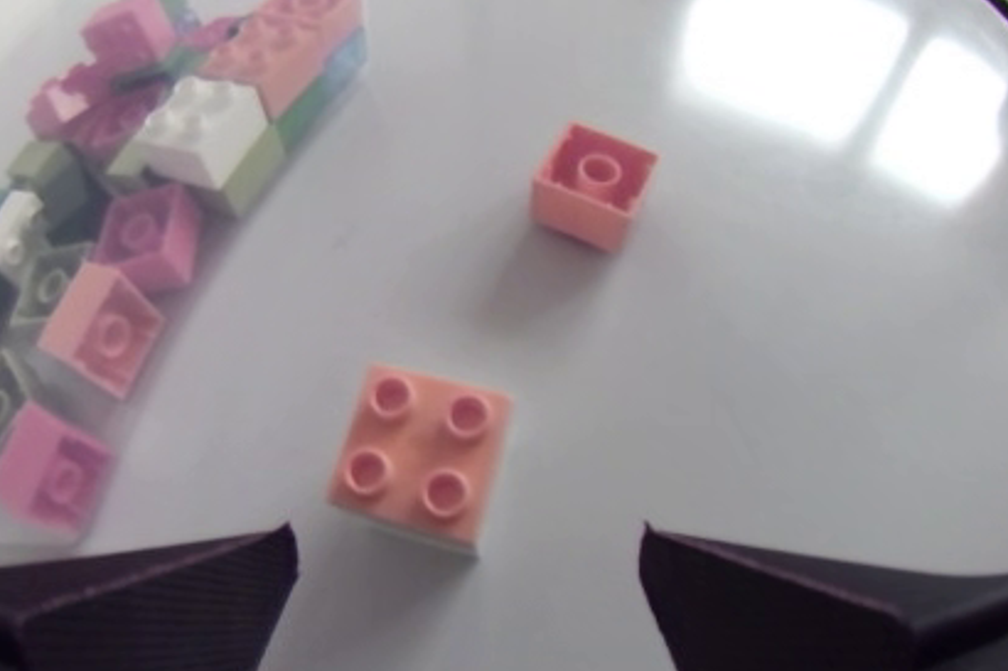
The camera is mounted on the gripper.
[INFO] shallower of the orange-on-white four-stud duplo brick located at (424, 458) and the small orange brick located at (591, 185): The orange-on-white four-stud duplo brick.
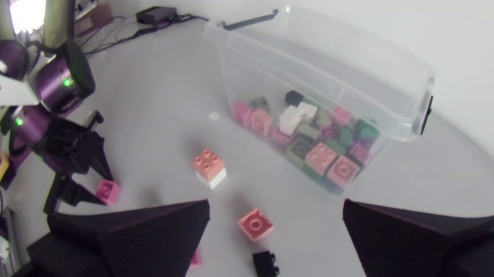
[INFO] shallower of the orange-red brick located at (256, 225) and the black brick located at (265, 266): The black brick.
